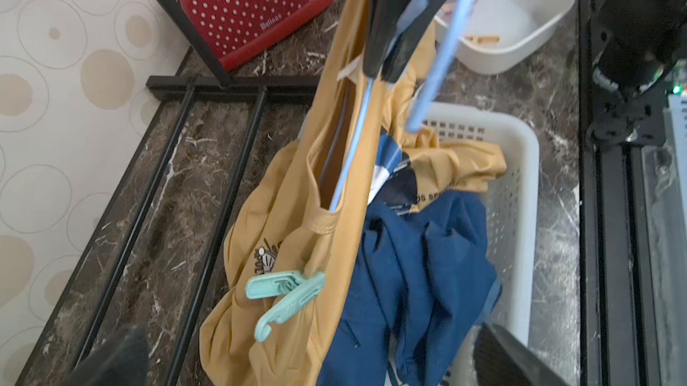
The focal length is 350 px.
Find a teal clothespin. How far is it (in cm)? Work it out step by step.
Pixel: (287, 282)
Edges: (263, 274), (296, 313)
Size in the image = √((296 - 263)² + (313 - 274)²) = 51 px
Actual size ≈ 3.1 cm
Depth = focal length × actual size / size in the image = 350 × 3.1 / 51 = 21.3 cm
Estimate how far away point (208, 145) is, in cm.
63.0
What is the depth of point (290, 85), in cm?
58.3
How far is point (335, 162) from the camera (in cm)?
21.1
